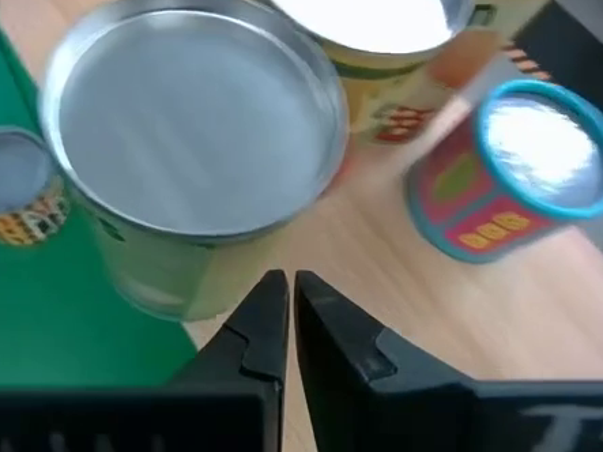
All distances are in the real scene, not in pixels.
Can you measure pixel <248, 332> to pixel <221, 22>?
roughly 0.088 m
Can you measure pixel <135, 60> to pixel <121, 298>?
roughly 0.236 m
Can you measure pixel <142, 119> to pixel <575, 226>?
roughly 0.221 m
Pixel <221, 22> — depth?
roughly 0.119 m
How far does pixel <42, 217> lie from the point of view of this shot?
roughly 0.281 m
